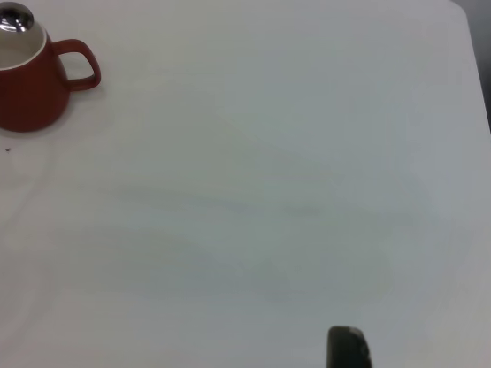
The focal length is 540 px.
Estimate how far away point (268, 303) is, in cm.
48.3
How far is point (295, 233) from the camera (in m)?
0.521
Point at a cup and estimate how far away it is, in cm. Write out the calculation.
Position in the image: (25, 88)
Opposite edges: (40, 24), (40, 129)
Size in the image = 129 − 24 = 105 px
True size ≈ 10.2 cm
Depth = focal length × true size / size in the image = 540 × 10.2 / 105 = 52.5 cm
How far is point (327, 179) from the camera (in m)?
0.555
